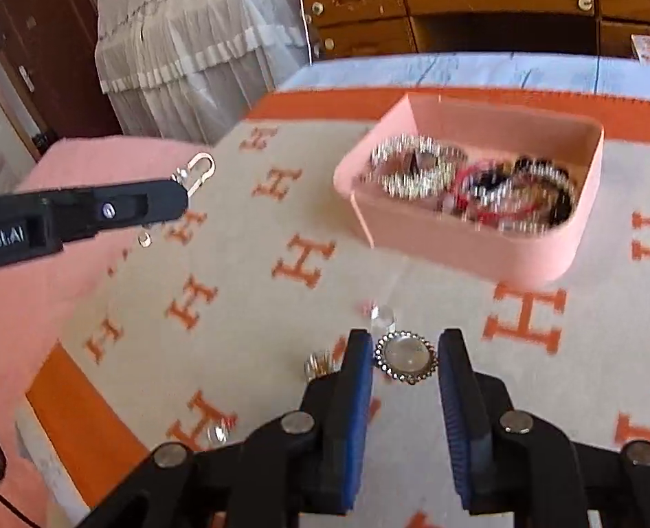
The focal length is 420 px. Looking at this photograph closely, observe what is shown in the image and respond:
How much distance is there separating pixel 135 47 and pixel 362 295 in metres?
1.87

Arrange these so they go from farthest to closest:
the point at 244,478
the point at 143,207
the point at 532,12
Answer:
the point at 532,12, the point at 143,207, the point at 244,478

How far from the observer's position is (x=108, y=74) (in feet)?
6.39

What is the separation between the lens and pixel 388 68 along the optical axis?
0.51 metres

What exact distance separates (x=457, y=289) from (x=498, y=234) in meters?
0.06

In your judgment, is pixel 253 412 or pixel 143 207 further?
pixel 253 412

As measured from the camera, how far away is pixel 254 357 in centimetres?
28.7

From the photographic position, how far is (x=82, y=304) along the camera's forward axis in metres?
0.43

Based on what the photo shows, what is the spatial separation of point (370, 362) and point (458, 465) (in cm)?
4.0

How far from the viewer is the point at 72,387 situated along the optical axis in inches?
13.58

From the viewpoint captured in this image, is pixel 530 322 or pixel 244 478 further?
pixel 530 322

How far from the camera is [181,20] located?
1322 mm

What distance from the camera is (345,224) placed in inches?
13.31

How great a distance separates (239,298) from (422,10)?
3.123ft

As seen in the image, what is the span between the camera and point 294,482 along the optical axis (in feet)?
0.23

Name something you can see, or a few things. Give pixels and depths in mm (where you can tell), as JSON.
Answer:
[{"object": "round crystal-rimmed brooch", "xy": [405, 360]}, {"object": "pink box", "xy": [472, 250], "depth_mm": 240}]

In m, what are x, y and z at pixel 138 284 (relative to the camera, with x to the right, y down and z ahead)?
(-0.193, 0.023, 0.402)

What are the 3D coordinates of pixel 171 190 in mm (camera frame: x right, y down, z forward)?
(-70, -31, 178)
